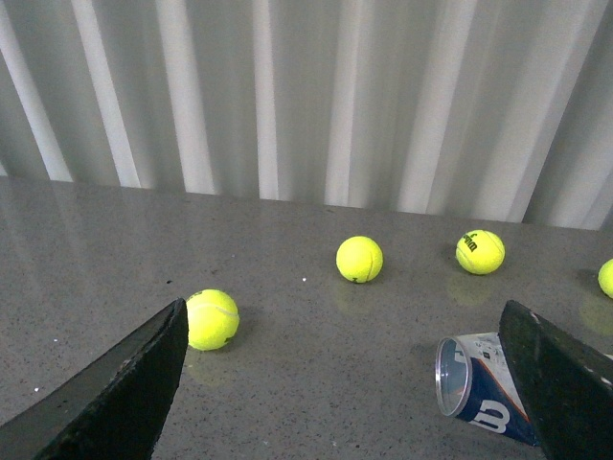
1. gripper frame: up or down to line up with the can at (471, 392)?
down
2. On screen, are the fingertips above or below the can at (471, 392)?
above
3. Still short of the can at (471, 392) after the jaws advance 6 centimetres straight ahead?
yes
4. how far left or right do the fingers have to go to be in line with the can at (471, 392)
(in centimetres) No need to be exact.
13 right
